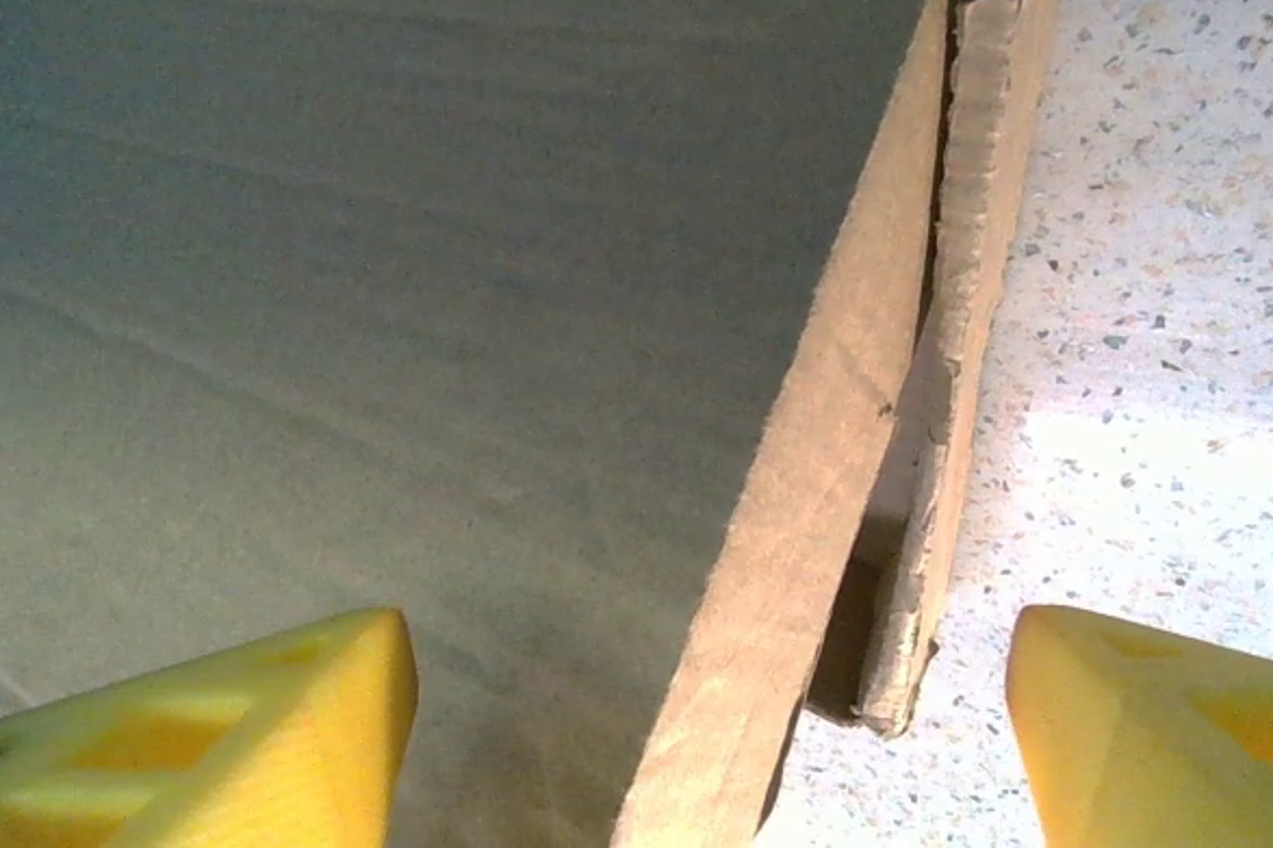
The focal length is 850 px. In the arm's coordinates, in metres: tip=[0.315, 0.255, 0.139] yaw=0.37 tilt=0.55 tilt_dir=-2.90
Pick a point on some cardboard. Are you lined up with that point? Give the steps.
Cardboard: pixel (465, 278)
Spot straight below the gripper: (853, 477)
Offset right in the image ≈ -0.061 m
Offset up in the image ≈ 0.026 m
Image right, in the arm's axes = (cos(yaw), sin(yaw)) = (cos(0.37), sin(0.37)) = (0.932, 0.362)
Image up, in the arm's axes = (-sin(yaw), cos(yaw)) = (-0.362, 0.932)
Move = offset right · image right + offset up · image up = -0.061 · (0.932, 0.362) + 0.026 · (-0.362, 0.932) = (-0.066, 0.002) m
New position = tip + move = (0.315, 0.255) + (-0.066, 0.002) = (0.249, 0.257) m
Length of the move = √((-0.066)² + 0.002²) = 0.066 m
Lined up (within 0.02 m)? 0.066 ≥ 0.02, so no
